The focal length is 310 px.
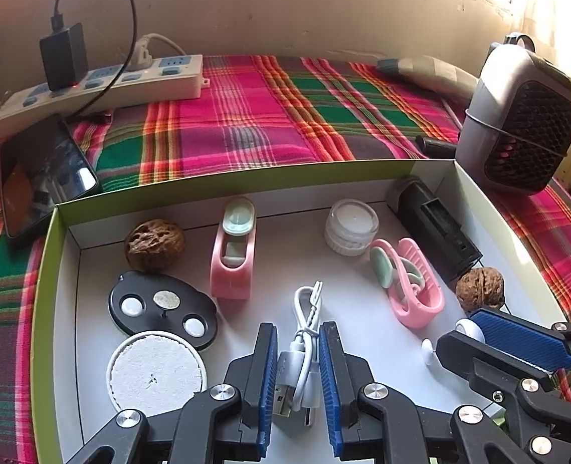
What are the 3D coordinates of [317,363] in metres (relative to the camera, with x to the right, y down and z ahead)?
(0.012, 0.052, 0.115)

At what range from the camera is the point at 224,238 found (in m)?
0.14

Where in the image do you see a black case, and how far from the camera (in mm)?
(440, 234), 158 mm

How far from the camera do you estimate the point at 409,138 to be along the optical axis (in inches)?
10.83

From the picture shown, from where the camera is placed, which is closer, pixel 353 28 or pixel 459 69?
pixel 459 69

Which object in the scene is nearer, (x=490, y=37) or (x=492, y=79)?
(x=492, y=79)

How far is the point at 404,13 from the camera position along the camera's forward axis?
15.25 inches

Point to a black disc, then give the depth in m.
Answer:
[162, 309], 0.110 m

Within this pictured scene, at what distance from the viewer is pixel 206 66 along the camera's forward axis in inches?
13.40

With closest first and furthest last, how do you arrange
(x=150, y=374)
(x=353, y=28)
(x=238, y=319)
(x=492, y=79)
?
(x=150, y=374), (x=238, y=319), (x=492, y=79), (x=353, y=28)

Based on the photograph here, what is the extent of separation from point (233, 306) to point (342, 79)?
33.3cm

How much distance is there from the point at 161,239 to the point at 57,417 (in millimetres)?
88

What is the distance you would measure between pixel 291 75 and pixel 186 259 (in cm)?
28.6

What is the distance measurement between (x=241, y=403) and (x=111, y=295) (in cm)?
6.8

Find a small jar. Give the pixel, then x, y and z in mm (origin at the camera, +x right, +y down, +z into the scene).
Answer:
(351, 228), at (33, -2, 153)

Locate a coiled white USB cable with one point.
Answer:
(305,309)

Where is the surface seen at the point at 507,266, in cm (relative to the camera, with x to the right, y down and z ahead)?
(13.4, 1.9, 15.1)

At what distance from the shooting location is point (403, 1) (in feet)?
1.21

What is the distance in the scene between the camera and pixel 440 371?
0.12 metres

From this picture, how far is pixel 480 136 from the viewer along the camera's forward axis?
0.20 meters

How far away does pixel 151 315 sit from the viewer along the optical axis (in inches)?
4.16
